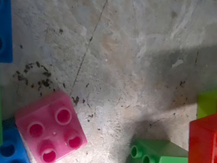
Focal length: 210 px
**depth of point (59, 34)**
Point (59, 34) sits about 132 mm away.

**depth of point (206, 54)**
Point (206, 54) sits about 187 mm away.

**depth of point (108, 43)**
Point (108, 43) sits about 147 mm away.

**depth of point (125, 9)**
Point (125, 9) sits about 150 mm away.

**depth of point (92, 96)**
Point (92, 96) sits about 147 mm away.

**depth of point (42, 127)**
Point (42, 127) sits about 110 mm away.

